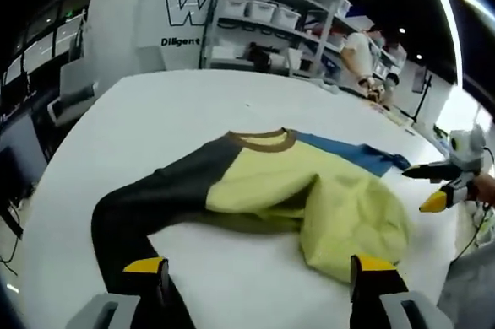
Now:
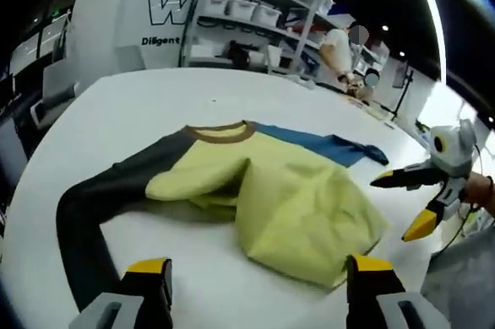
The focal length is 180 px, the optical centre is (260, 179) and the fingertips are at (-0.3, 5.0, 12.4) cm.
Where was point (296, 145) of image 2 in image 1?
[334, 155]
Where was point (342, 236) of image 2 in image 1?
[389, 246]
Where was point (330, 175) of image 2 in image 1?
[367, 184]
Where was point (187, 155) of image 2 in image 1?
[235, 164]
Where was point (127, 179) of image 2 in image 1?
[176, 187]
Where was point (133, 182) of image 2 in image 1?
[183, 191]
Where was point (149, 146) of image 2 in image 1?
[192, 152]
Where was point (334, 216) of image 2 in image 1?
[380, 226]
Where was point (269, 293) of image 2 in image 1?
[328, 300]
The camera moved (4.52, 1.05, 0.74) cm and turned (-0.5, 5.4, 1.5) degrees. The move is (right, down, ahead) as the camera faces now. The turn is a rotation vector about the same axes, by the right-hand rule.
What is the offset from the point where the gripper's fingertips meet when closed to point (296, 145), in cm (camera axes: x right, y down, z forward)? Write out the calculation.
Match in image 1: (334, 155)
Lens distortion: too large to triangulate
Depth ≈ 34.0 cm
Right of the camera ≈ 6.9 cm
Down from the camera ≈ -6.6 cm
From the fingertips = (right, down, depth) − fingertips = (6.9, -6.6, 34.0) − (-0.3, 5.0, 12.4) = (7.2, -11.6, 21.6) cm
Between the fingers? no
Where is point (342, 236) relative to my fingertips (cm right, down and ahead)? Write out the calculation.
Match in image 1: (389, 246)
Lens distortion: too large to triangulate
Depth ≈ 14.6 cm
Right of the camera ≈ 7.5 cm
Down from the camera ≈ 5.2 cm
From the fingertips = (right, down, depth) − fingertips = (7.5, 5.2, 14.6) − (-0.3, 5.0, 12.4) = (7.8, 0.2, 2.2) cm
Between the fingers? no
